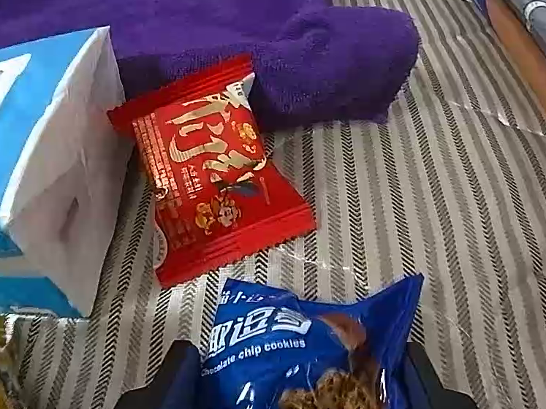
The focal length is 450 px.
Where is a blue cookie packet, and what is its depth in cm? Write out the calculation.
Position in the image: (294, 374)
Edges: (204, 362), (399, 365)
Apparent size = sqrt((399 - 204)^2 + (365 - 362)^2) = 195 px
Actual size: about 4.7 cm
Distance from the camera = focal length * actual size / apparent size = 450 * 4.7 / 195 = 10.8 cm
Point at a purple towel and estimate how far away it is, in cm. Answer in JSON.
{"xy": [184, 1], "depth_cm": 25.9}
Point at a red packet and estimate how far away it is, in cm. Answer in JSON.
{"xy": [224, 203], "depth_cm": 14.0}
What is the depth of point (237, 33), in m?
0.226
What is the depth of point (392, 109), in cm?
19.0
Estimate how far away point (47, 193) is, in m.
0.108
